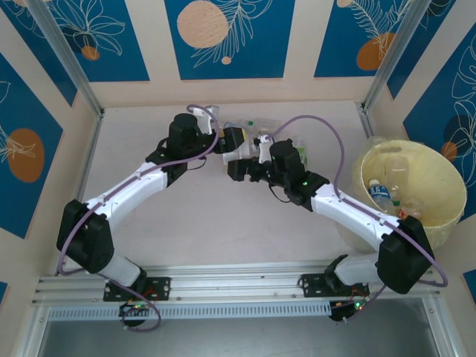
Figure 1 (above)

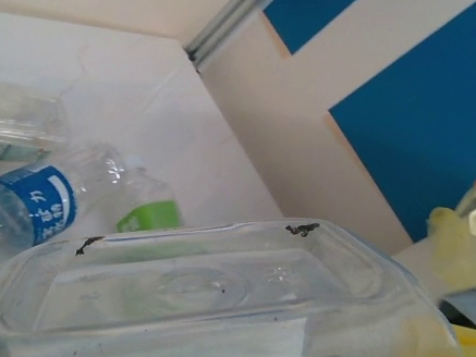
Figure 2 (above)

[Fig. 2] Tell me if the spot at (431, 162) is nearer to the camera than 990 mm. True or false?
true
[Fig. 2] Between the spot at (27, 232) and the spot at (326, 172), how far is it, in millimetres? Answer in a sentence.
The Euclidean distance from the spot at (326, 172) to the spot at (27, 232) measures 509 mm.
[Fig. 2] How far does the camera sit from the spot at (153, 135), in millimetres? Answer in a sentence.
The spot at (153, 135) is at a depth of 558 mm.
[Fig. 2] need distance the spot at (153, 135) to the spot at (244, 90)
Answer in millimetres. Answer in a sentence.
The distance from the spot at (153, 135) to the spot at (244, 90) is 273 mm.
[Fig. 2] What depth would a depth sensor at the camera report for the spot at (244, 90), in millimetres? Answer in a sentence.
Along the camera's viewing axis, the spot at (244, 90) is 780 mm out.
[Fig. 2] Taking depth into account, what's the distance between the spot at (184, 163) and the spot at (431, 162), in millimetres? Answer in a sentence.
distance from the spot at (184, 163) to the spot at (431, 162) is roughly 351 mm
